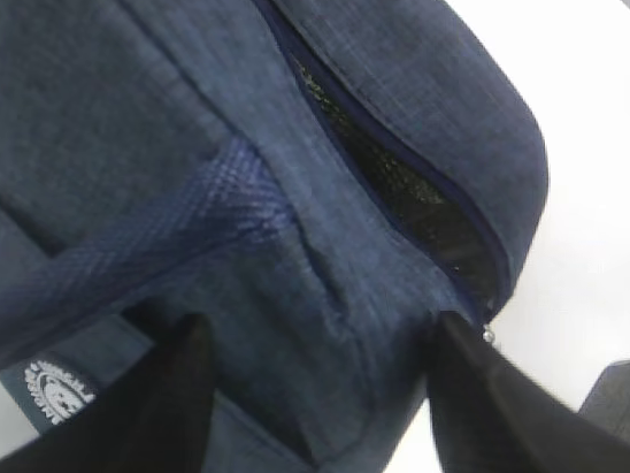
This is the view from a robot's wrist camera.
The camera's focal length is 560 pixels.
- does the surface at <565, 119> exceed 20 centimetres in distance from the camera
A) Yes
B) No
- A
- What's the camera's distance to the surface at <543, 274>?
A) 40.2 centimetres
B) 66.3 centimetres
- A
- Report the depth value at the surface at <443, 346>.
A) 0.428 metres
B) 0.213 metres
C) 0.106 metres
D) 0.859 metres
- C
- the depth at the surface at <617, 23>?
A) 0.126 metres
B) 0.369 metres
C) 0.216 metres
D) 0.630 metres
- D
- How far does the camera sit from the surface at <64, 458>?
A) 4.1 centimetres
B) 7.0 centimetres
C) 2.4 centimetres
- B
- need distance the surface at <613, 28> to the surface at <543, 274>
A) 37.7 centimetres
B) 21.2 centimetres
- A
